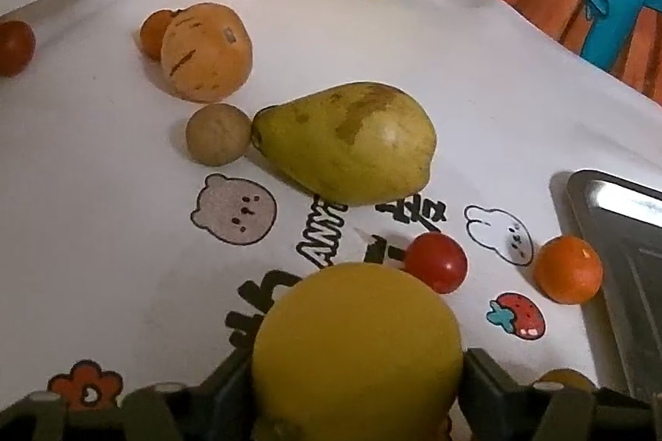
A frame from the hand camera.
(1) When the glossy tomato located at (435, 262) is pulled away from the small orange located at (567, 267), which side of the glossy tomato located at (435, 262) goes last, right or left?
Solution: Right.
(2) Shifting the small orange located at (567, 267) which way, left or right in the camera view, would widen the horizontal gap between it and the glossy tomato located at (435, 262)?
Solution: Right.
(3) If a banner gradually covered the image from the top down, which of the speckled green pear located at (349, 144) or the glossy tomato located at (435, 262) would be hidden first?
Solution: The speckled green pear.
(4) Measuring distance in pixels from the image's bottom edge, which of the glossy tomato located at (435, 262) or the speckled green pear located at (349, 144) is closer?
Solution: The glossy tomato.
